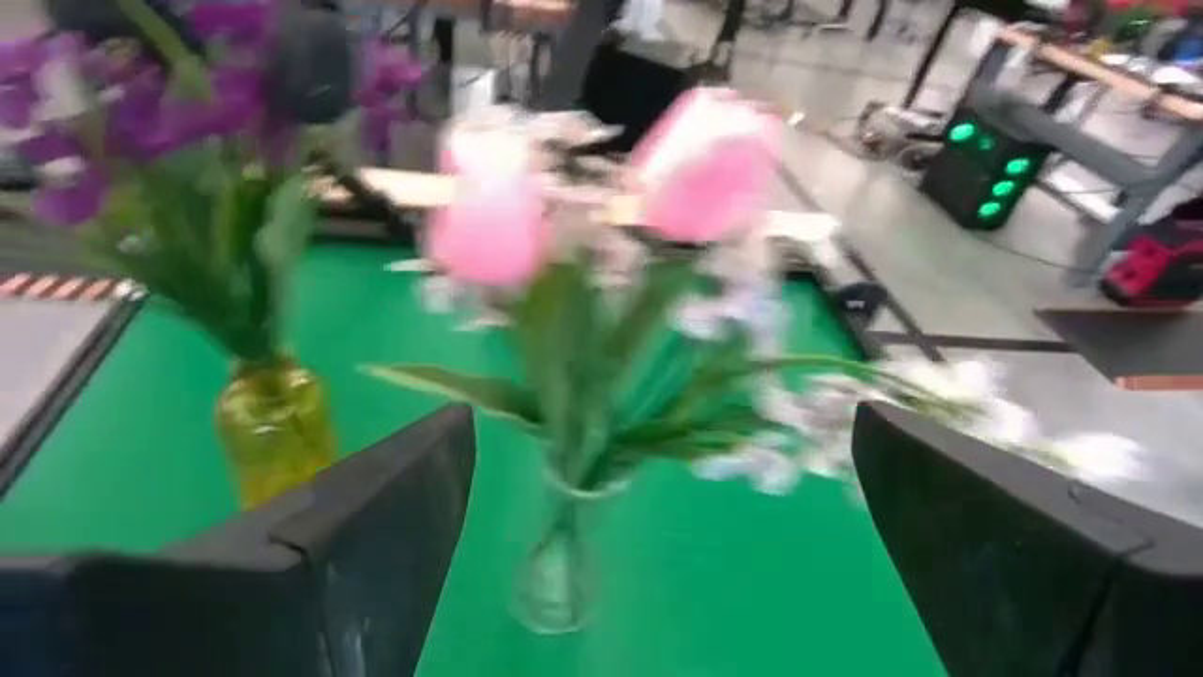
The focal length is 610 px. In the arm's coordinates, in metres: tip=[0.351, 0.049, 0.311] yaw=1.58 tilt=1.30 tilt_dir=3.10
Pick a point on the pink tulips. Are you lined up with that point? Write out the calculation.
Pink tulips: pixel (705, 158)
Spot straight below the gripper: below the picture
Offset right in the picture ≈ 0.019 m
Offset up in the picture ≈ 0.098 m
Picture right, in the arm's axes = (cos(yaw), sin(yaw)) = (cos(1.58), sin(1.58)) = (-0.009, 1.000)
Picture up, in the arm's axes = (-sin(yaw), cos(yaw)) = (-1.000, -0.009)
Move = offset right × picture right + offset up × picture up = 0.019 × (-0.009, 1.000) + 0.098 × (-1.000, -0.009) = (-0.098, 0.018) m
Goal = tip + move = (0.351, 0.049) + (-0.098, 0.018) = (0.253, 0.067) m
Distance to move = √((-0.098)² + 0.018²) = 0.100 m
Lined up (within 0.02 m)? 0.100 ≥ 0.02, so no
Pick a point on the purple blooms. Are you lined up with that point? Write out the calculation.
Purple blooms: pixel (132, 94)
Spot straight below the gripper: below the picture
Offset right in the picture ≈ -0.197 m
Offset up in the picture ≈ 0.176 m
Picture right, in the arm's axes = (cos(yaw), sin(yaw)) = (cos(1.58), sin(1.58)) = (-0.009, 1.000)
Picture up, in the arm's axes = (-sin(yaw), cos(yaw)) = (-1.000, -0.009)
Move = offset right × picture right + offset up × picture up = -0.197 × (-0.009, 1.000) + 0.176 × (-1.000, -0.009) = (-0.174, -0.199) m
Goal = tip + move = (0.351, 0.049) + (-0.174, -0.199) = (0.177, -0.150) m
Distance to move = √((-0.174)² + (-0.199)²) = 0.264 m
Lined up (within 0.02 m)? 0.264 ≥ 0.02, so no
